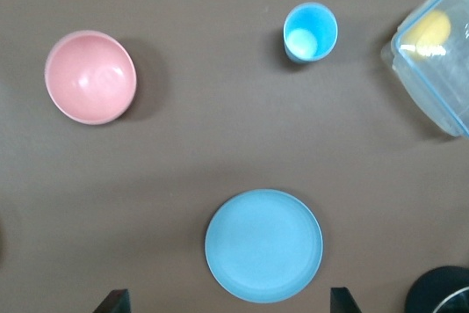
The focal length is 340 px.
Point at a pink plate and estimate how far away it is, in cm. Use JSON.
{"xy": [90, 77], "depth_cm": 54.9}
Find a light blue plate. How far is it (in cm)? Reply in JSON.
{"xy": [264, 236], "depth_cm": 59.1}
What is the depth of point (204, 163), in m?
0.58
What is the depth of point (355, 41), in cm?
55.3
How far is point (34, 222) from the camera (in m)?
0.59
